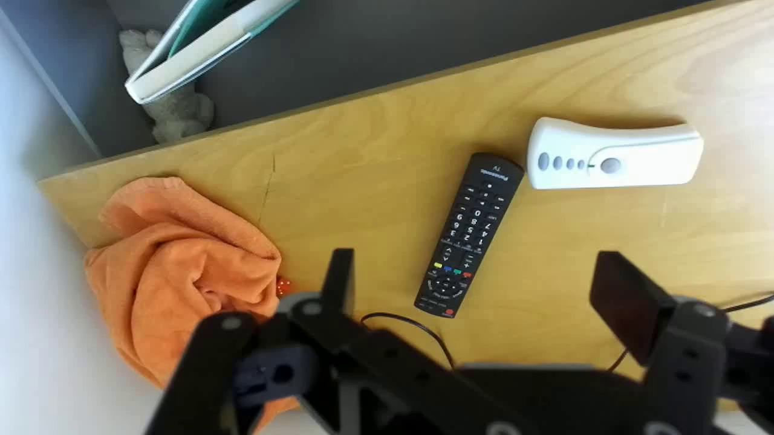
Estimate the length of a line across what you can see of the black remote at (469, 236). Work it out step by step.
Actual span ≈ 4.8 cm
Edge pixels: (444, 226), (489, 245)
Span in the image = √((489 - 444)² + (245 - 226)²) = 49 px
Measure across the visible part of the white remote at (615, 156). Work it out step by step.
Actual span ≈ 4.8 cm
Edge pixels: (615, 128), (615, 187)
Span in the image = 187 - 128 = 59 px
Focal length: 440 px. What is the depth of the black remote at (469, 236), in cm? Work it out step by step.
Distance from the camera = focal length · actual span / span in the image = 440 · 4.8 / 49 = 43.1 cm
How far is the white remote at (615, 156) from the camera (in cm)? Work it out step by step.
Distance from the camera = focal length · actual span / span in the image = 440 · 4.8 / 59 = 35.8 cm
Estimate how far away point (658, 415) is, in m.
0.072
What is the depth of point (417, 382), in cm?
8.2
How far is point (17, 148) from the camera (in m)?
0.590
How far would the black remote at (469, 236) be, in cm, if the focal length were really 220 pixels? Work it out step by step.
Distance from the camera = focal length · actual span / span in the image = 220 · 4.8 / 49 = 21.6 cm
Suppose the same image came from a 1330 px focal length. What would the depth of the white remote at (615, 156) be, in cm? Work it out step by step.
Distance from the camera = focal length · actual span / span in the image = 1330 · 4.8 / 59 = 108.2 cm
